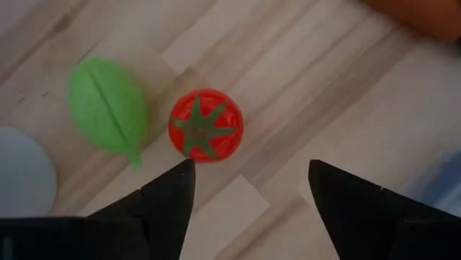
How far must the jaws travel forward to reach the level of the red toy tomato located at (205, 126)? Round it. Approx. 5 centimeters
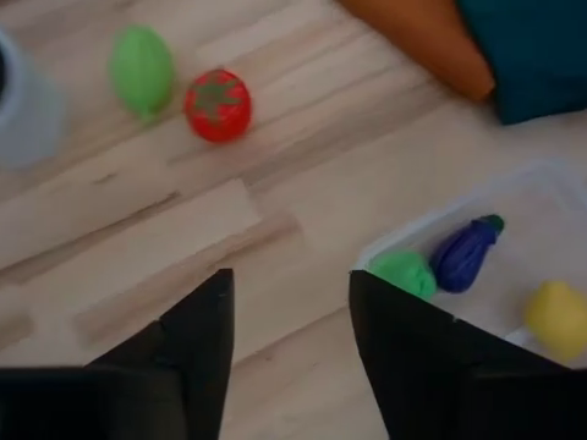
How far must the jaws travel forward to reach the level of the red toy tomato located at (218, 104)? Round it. Approx. 21 centimeters
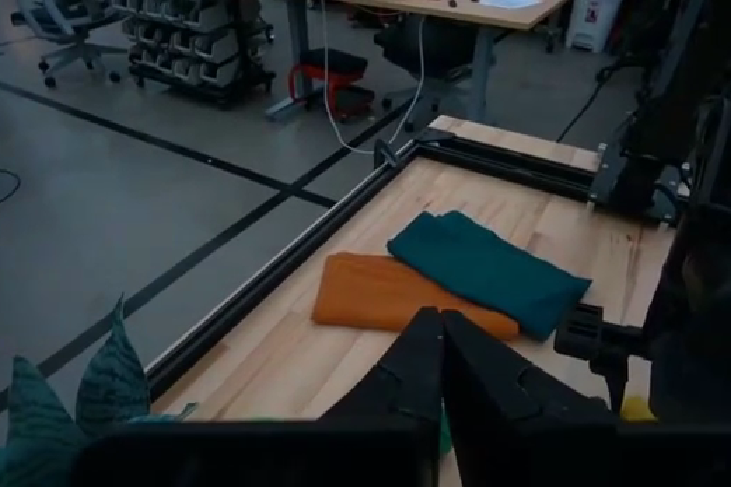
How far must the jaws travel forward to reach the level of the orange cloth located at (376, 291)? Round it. Approx. 41 centimeters
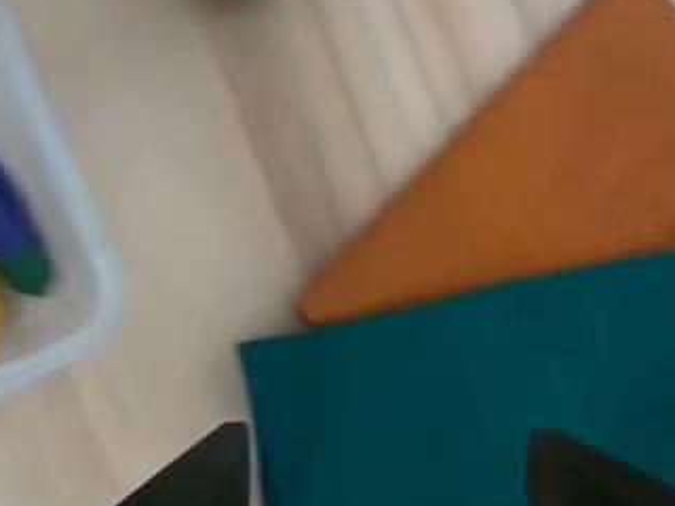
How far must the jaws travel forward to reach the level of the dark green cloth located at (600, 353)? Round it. Approx. 20 centimeters
